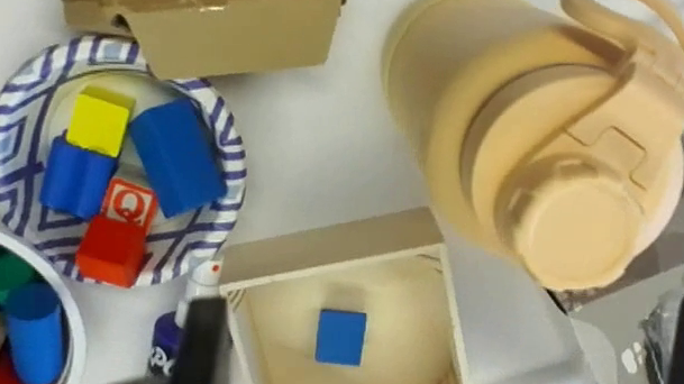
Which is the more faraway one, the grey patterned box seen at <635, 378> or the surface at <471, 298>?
surface at <471, 298>
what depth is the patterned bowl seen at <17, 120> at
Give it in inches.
18.1
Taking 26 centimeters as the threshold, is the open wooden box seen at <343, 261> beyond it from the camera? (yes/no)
yes
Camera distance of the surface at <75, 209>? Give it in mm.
466
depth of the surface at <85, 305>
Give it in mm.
520
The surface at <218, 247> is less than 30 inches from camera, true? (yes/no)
yes
